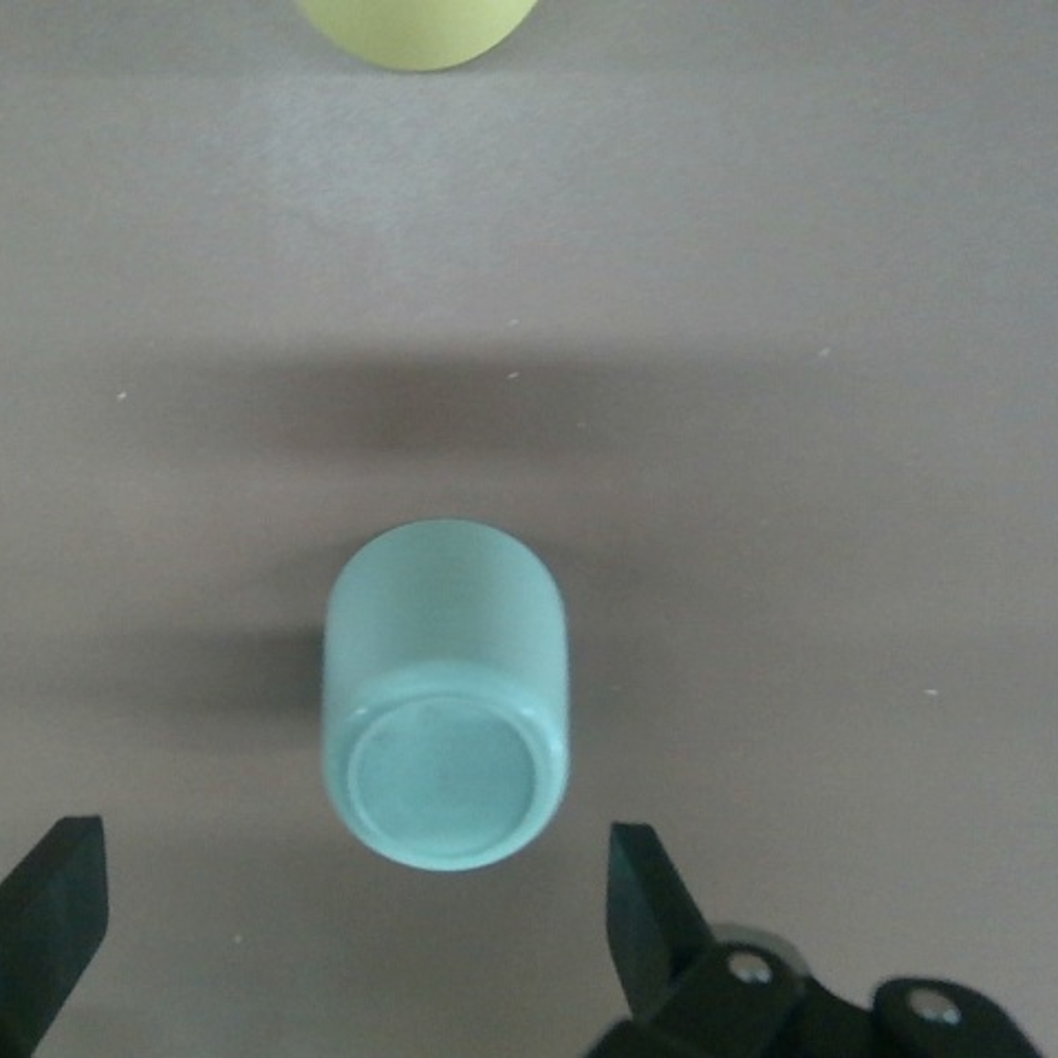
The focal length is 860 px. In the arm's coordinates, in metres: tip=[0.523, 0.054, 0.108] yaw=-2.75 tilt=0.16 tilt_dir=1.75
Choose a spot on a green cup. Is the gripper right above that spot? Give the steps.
Green cup: at (441, 686)
Going straight down, the gripper lands at: (377, 763)
Offset right in the picture ≈ 0.014 m
Offset up in the picture ≈ 0.019 m
Picture right, in the arm's axes = (cos(yaw), sin(yaw)) = (cos(-2.75), sin(-2.75)) = (-0.924, -0.382)
Picture up, in the arm's axes = (-sin(yaw), cos(yaw)) = (0.382, -0.924)
Move = offset right × picture right + offset up × picture up = 0.014 × (-0.924, -0.382) + 0.019 × (0.382, -0.924) = (-0.006, -0.023) m
New position = tip + move = (0.523, 0.054) + (-0.006, -0.023) = (0.517, 0.031) m
Distance to move = √((-0.006)² + (-0.023)²) = 0.024 m
Lined up (within 0.02 m)? 0.024 ≥ 0.02, so no
